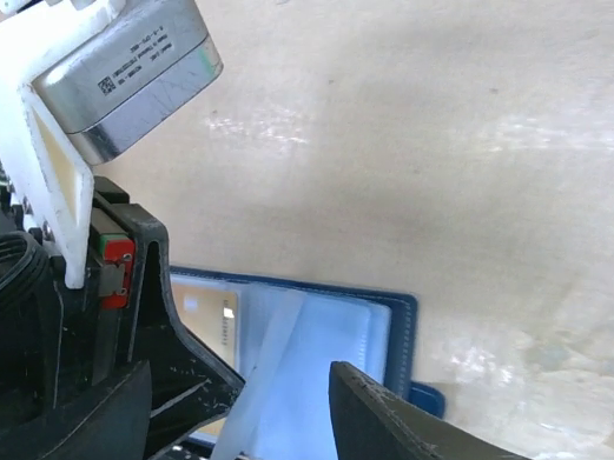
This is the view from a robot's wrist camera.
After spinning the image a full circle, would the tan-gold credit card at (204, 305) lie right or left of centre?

left

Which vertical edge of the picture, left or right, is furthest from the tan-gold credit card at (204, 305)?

right

